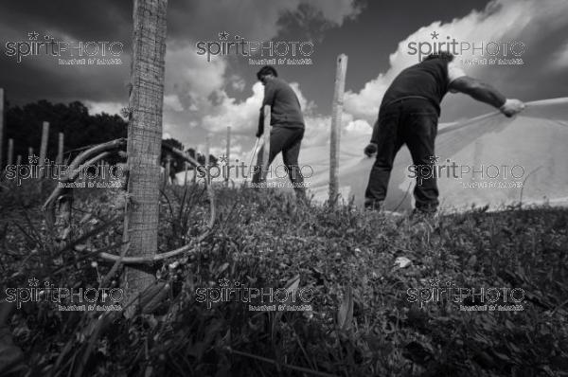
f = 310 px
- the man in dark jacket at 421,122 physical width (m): 0.53
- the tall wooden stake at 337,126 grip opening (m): 0.08
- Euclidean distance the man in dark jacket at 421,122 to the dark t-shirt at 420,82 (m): 0.36
